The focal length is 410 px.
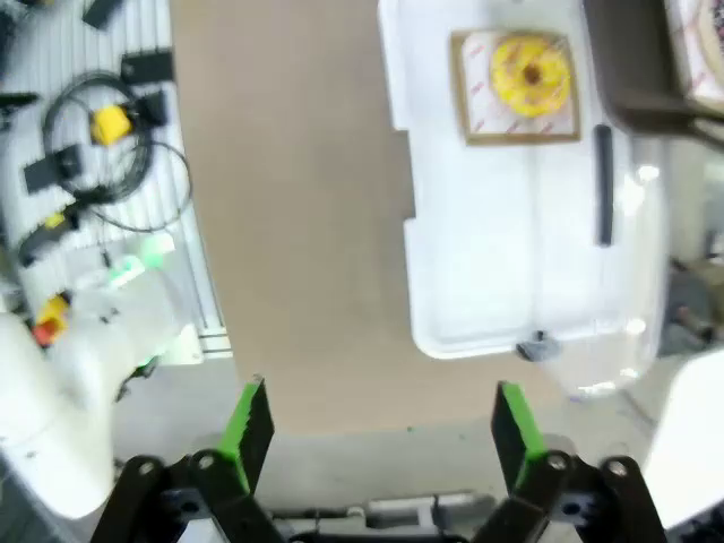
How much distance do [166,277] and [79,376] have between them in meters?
0.260

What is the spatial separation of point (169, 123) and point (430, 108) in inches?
15.76

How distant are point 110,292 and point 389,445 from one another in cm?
127.7

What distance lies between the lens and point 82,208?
559 mm

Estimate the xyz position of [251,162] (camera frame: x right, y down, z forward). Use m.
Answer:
(-0.127, -0.135, 0.442)

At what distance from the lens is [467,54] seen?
0.391 m

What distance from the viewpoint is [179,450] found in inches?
65.80

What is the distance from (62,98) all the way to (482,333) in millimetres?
744

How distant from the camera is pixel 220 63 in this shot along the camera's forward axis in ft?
1.320

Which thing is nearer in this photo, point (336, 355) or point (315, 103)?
point (315, 103)

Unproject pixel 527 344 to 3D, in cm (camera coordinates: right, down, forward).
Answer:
(20.1, 7.7, 47.0)

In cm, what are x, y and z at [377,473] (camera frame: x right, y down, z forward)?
(5.8, 80.3, 158.3)

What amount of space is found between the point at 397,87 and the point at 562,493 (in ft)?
1.311

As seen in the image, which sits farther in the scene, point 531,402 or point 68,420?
point 531,402

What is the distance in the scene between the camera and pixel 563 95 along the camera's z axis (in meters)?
0.387

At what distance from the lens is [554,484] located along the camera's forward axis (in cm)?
9.0

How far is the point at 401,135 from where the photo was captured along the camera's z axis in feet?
1.427

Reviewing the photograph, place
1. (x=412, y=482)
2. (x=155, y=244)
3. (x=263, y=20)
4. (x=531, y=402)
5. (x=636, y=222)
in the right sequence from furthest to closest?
(x=412, y=482) > (x=155, y=244) > (x=531, y=402) > (x=636, y=222) > (x=263, y=20)

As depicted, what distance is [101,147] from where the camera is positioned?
550 millimetres

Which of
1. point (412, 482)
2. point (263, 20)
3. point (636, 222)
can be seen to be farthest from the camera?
point (412, 482)

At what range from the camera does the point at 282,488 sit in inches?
64.28

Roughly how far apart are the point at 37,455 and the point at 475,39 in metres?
0.636
